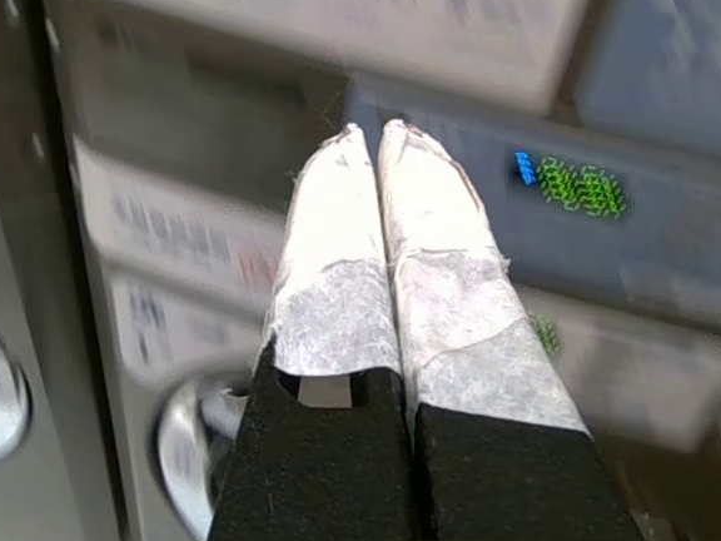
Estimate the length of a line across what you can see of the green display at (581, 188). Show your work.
Actual span: about 6.4 cm
Opposite edges: (513, 173), (626, 198)
Span in pixels = sqrt((626 - 513)^2 + (198 - 173)^2) = 116 px
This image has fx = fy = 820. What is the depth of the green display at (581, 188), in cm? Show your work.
Depth = focal length * actual span / span in pixels = 820 * 6.4 / 116 = 45.2 cm
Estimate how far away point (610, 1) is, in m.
0.387
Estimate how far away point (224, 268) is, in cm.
61.8
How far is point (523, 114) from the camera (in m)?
0.444
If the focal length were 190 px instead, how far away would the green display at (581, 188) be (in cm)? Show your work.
Depth = focal length * actual span / span in pixels = 190 * 6.4 / 116 = 10.5 cm
